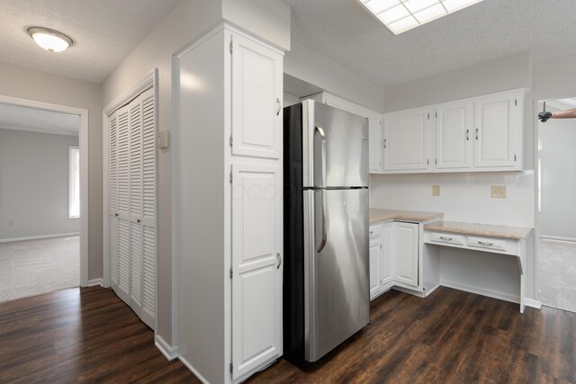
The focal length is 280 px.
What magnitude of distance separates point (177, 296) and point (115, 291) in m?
1.69

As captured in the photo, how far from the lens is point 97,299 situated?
3053mm

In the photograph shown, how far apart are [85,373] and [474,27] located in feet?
12.4

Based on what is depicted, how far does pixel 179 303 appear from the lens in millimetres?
2006

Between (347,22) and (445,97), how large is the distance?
167 cm

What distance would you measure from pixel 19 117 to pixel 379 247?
21.1 ft

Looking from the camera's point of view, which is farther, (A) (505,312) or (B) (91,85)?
(B) (91,85)

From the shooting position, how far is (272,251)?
187 cm

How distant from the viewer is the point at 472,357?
2012mm

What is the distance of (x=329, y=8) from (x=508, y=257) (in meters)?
3.02

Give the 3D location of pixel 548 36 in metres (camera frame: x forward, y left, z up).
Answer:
(2.35, -2.17, 1.30)

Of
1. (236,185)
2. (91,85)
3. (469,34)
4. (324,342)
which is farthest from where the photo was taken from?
(91,85)

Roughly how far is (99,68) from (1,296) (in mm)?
2711

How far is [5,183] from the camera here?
224 inches

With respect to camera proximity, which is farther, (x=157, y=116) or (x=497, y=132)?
(x=497, y=132)

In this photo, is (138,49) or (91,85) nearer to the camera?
(138,49)

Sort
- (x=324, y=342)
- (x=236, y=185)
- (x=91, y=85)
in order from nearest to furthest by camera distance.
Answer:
(x=236, y=185)
(x=324, y=342)
(x=91, y=85)

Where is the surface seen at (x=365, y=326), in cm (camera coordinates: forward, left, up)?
(245, -67, -117)

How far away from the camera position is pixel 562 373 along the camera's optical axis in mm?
1837

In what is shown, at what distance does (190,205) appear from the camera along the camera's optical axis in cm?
189

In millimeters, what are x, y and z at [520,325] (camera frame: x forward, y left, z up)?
(2453, -2017, -1163)

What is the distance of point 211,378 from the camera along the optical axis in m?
1.72

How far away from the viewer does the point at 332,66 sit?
284 cm
